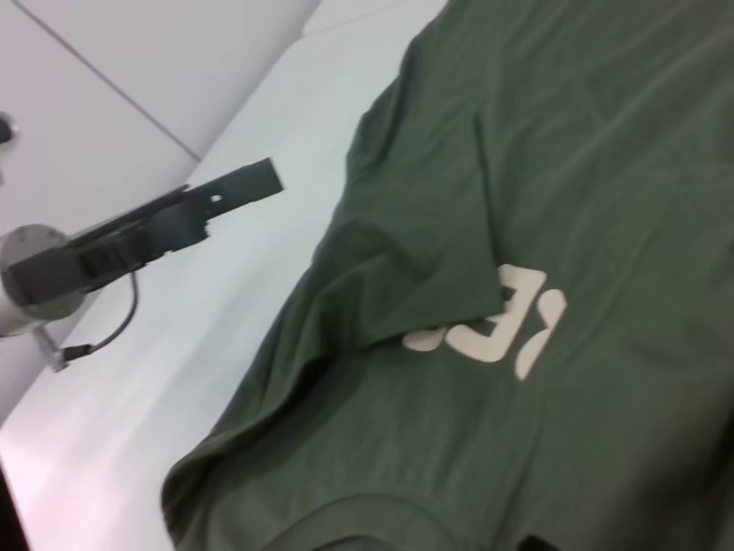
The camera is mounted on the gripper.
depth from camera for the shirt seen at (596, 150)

Roughly 0.364 metres from the viewpoint.

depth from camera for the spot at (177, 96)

Roughly 0.863 metres from the viewpoint.

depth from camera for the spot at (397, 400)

Roughly 0.354 metres from the viewpoint.

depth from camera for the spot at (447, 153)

Roughly 0.459 metres from the viewpoint.

